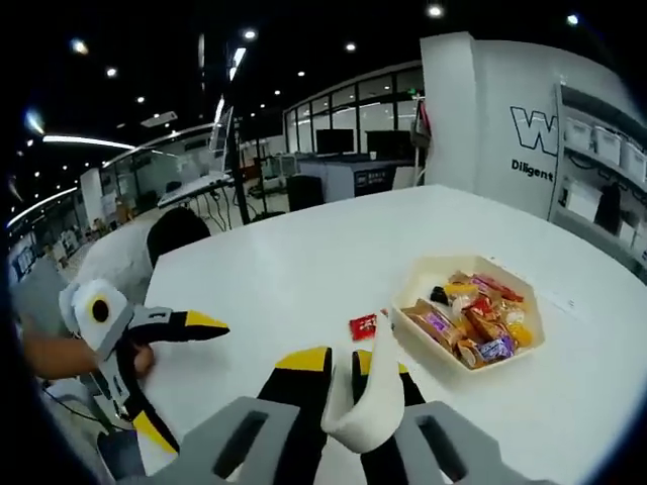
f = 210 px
Estimate the camera's range to the glossy red snack packet located at (363, 324).
A. 14 inches
B. 35 inches
C. 9 inches
D. 22 inches
Answer: C. 9 inches
Estimate the camera's range to the spot at (369, 248).
A. 80 inches
B. 27 inches
C. 47 inches
D. 16 inches
Answer: D. 16 inches
Estimate the camera's range to the spot at (203, 348).
A. 36 inches
B. 17 inches
C. 8 inches
D. 4 inches
Answer: C. 8 inches
Estimate the camera's range to the spot at (188, 276).
A. 14 inches
B. 5 inches
C. 22 inches
D. 9 inches
Answer: A. 14 inches
Estimate the camera's range to the spot at (267, 105).
A. 305 inches
B. 167 inches
C. 556 inches
D. 1015 inches
Answer: B. 167 inches
Estimate the camera's range to the spot at (283, 270).
A. 14 inches
B. 7 inches
Answer: A. 14 inches
Give the depth of the spot at (435, 110) relative to the camera.
A. 74 inches
B. 49 inches
C. 33 inches
Answer: A. 74 inches
How far is the spot at (283, 270) from the glossy red snack packet located at (363, 324)?
A. 7 inches
B. 11 inches
Answer: A. 7 inches
